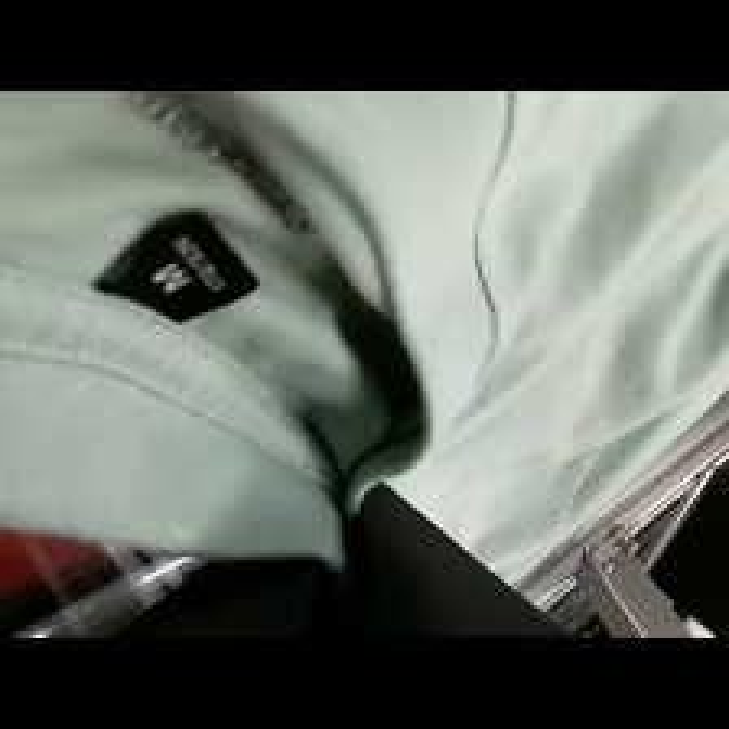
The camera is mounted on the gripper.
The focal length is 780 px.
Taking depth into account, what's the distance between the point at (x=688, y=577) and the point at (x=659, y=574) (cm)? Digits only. 1.8
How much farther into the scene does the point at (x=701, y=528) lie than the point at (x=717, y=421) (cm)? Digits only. 7.5
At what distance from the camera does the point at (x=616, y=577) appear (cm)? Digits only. 35.4
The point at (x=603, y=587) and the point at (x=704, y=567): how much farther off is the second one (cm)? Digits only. 14.1
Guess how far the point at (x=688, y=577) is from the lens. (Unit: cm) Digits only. 50.4
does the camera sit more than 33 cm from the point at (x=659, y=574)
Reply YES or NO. YES
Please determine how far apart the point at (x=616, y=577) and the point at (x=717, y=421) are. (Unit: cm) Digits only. 11.9
